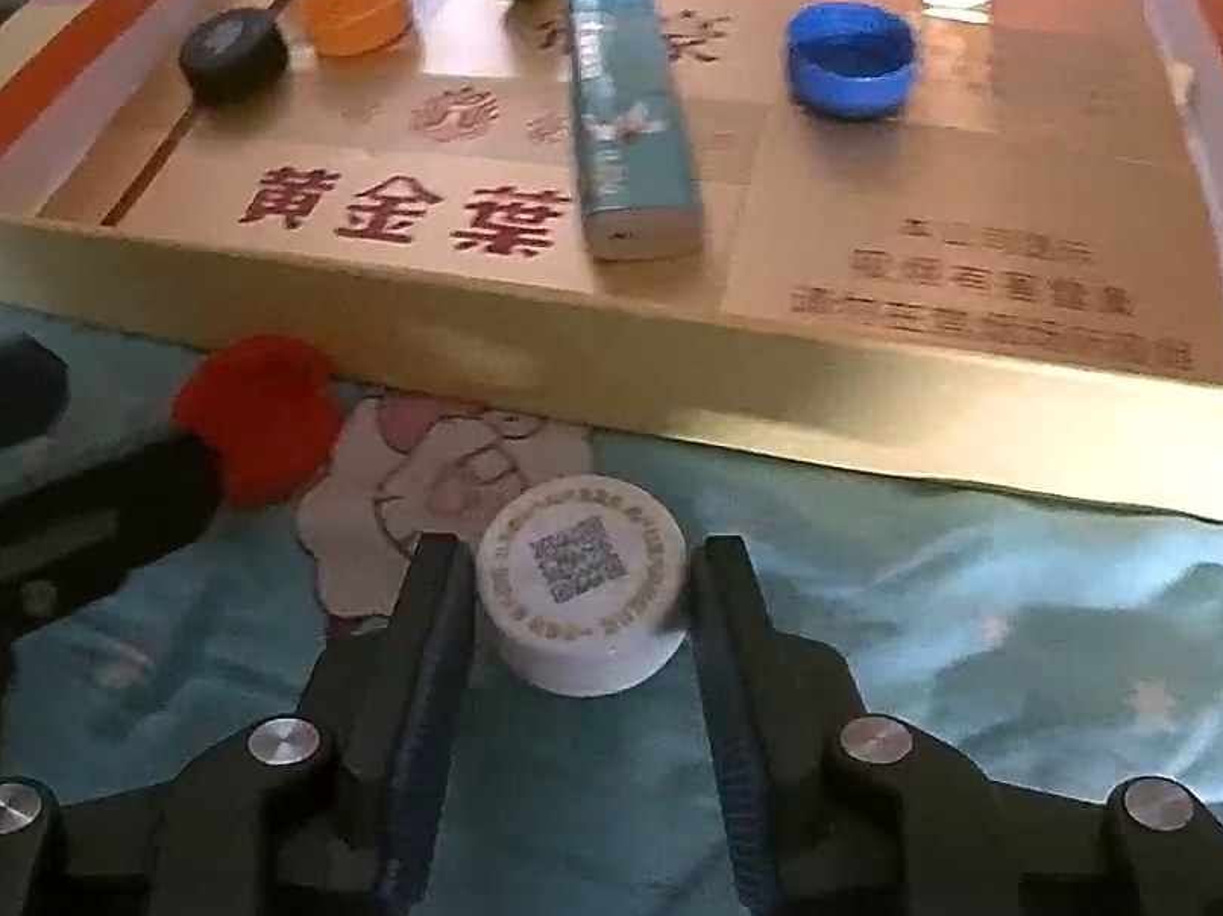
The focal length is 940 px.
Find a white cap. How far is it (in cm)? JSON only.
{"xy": [584, 602], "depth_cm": 11.6}
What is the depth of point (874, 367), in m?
0.122
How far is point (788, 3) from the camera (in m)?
0.228
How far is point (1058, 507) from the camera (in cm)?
13.1
